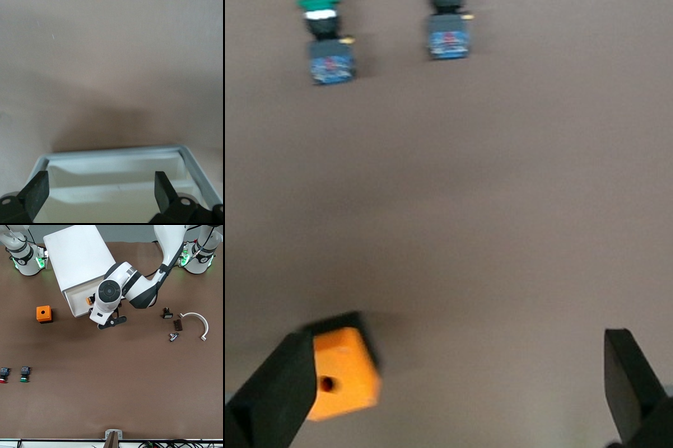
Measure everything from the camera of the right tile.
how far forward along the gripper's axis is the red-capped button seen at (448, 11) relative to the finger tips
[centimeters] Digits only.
30.2
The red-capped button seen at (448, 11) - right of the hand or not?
no
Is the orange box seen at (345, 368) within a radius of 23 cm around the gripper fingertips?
no
